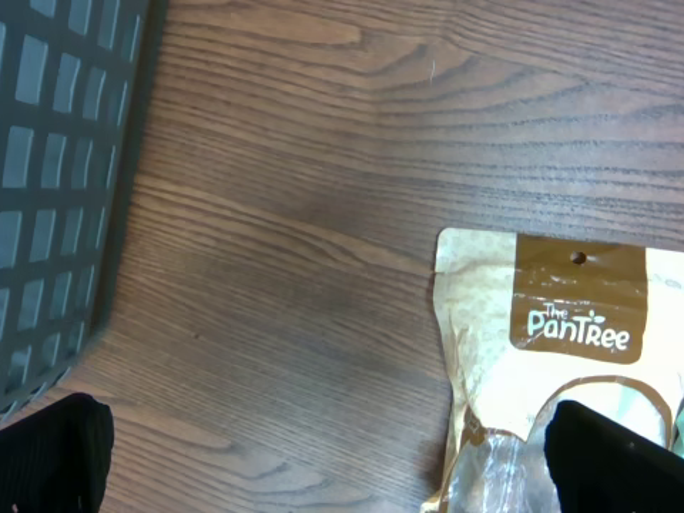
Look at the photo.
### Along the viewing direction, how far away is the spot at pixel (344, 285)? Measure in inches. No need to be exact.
In camera coordinates, the spot at pixel (344, 285) has a depth of 12 inches.

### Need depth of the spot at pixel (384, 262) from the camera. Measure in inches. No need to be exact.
In this image, the depth of the spot at pixel (384, 262) is roughly 11 inches.

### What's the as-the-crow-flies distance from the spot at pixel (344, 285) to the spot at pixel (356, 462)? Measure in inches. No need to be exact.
In the real scene, the spot at pixel (344, 285) and the spot at pixel (356, 462) are separated by 5 inches, point to point.

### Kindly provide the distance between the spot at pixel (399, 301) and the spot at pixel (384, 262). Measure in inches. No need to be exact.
Between the spot at pixel (399, 301) and the spot at pixel (384, 262), the distance is 1 inch.

